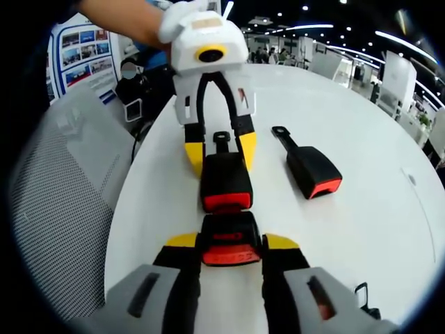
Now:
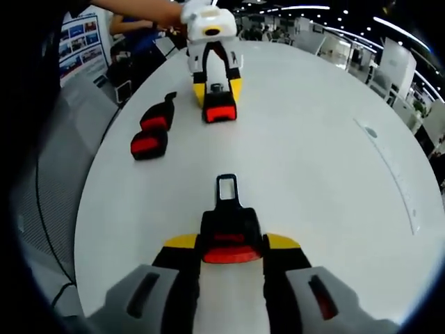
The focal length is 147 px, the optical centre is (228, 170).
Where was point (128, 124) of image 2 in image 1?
[160, 177]
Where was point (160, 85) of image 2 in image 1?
hidden
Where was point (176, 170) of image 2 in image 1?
hidden
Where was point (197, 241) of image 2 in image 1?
on the gripper
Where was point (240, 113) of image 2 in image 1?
hidden
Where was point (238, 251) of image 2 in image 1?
moved
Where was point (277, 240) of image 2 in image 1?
on the gripper
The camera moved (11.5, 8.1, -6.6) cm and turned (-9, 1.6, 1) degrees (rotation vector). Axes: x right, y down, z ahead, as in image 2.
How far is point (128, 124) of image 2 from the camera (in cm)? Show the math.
Match in image 1: (160, 177)
Lens distortion: too large to triangulate
Estimated depth ≈ 25.3 cm
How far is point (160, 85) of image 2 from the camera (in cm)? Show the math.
Match in image 1: hidden, so can't triangulate
Estimated depth ≈ 36.4 cm
